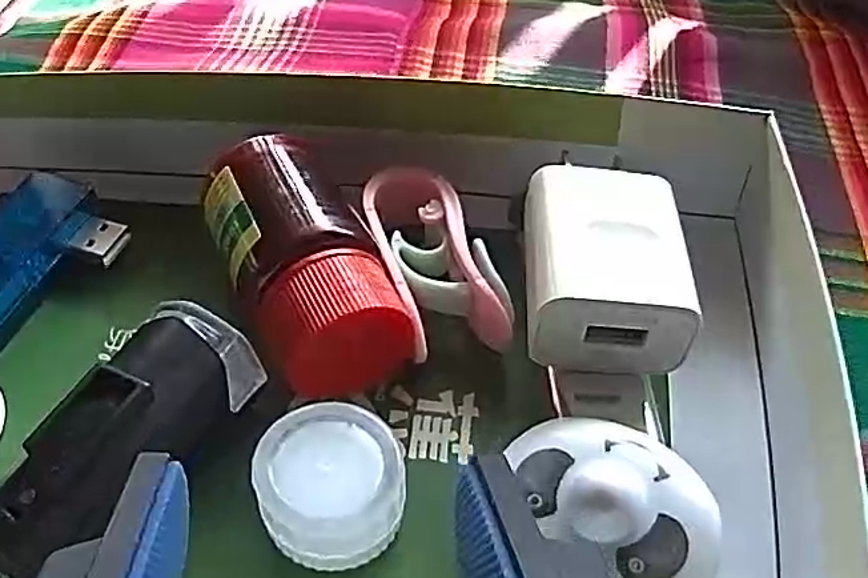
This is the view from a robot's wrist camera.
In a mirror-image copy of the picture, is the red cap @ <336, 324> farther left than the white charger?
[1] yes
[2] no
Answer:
[2]
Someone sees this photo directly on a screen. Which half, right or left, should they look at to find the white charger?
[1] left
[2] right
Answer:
[2]
